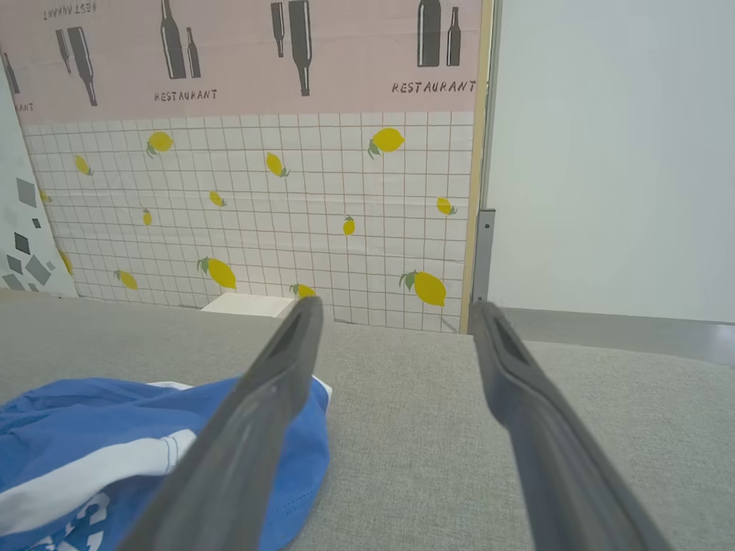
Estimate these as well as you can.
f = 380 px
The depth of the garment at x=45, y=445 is 23.3 centimetres.
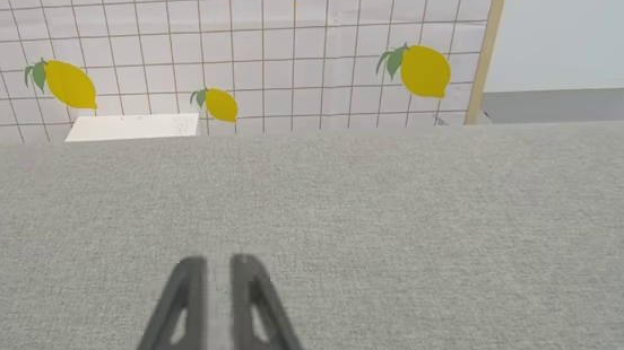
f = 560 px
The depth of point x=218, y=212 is 33.9 centimetres.
